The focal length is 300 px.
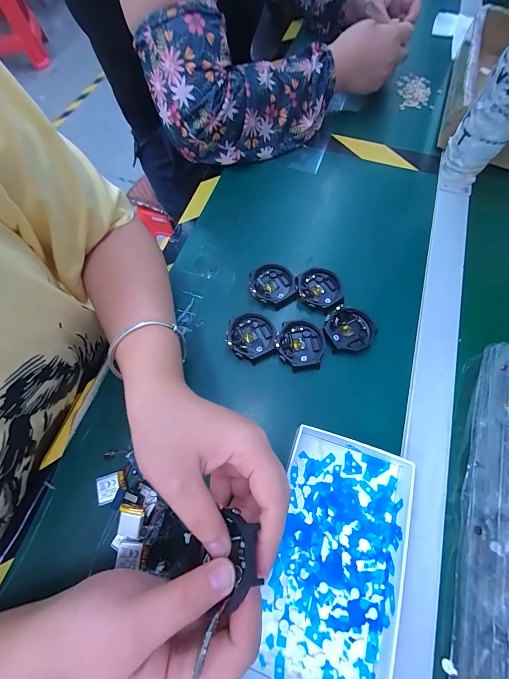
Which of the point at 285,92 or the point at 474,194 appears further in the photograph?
the point at 474,194

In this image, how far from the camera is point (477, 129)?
354 mm

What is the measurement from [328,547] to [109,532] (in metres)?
0.181

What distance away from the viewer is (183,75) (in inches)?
13.64

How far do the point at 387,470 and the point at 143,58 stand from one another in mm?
515

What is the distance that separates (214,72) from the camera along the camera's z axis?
13.80 inches

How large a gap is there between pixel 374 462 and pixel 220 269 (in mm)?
256

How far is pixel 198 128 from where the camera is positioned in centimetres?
37.8

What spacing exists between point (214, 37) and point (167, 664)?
53.6cm

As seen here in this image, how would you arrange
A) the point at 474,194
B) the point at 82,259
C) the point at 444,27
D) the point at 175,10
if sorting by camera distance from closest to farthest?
the point at 82,259 → the point at 175,10 → the point at 474,194 → the point at 444,27

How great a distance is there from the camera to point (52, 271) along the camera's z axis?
0.831ft

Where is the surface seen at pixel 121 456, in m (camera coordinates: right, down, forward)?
(-0.118, 0.104, 0.271)

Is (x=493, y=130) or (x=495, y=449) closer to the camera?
(x=495, y=449)

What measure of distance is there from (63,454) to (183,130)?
1.276 feet

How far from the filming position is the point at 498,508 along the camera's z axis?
0.766 feet

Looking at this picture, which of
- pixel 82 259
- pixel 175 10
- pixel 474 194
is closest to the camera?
pixel 82 259

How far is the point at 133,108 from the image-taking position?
21.41 inches

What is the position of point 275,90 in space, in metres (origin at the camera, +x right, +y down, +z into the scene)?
(0.027, -0.321, 0.394)

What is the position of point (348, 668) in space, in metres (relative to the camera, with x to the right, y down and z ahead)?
(0.065, 0.229, 0.212)

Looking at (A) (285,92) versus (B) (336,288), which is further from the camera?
(A) (285,92)

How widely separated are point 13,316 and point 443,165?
1.721ft

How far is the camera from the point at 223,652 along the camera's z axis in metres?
0.150

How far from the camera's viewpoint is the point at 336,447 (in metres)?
0.278
